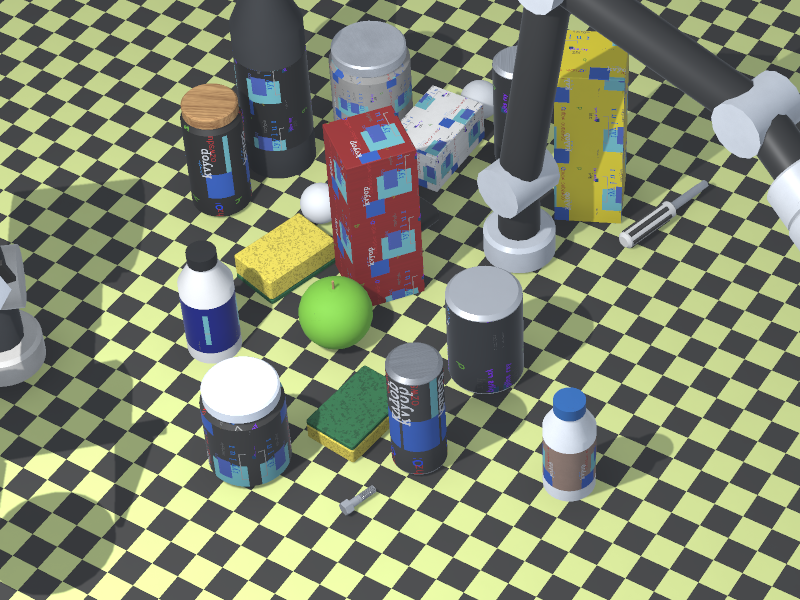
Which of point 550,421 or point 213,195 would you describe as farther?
point 213,195

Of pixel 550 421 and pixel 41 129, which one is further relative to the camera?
pixel 41 129

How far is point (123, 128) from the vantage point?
8.574 feet

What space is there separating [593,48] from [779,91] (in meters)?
0.294

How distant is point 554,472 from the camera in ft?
7.210

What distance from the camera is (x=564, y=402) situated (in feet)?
7.064

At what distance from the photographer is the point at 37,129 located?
8.592 ft

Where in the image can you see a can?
[416,407]

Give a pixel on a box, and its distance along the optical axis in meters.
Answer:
(443, 134), 2.509 meters

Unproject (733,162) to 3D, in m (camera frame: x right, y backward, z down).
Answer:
(0.353, -2.529, -0.146)

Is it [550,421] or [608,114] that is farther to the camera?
[608,114]

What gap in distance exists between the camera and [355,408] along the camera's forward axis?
228.0cm

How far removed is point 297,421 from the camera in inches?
90.76

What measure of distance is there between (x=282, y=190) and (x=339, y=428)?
36.5cm

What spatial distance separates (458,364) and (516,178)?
19.7cm

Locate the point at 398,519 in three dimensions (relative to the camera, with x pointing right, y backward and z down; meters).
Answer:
(-0.001, -2.215, 0.204)

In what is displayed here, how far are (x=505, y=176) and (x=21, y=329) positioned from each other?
499mm

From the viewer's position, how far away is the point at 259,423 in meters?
2.189

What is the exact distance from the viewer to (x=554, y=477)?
7.227ft
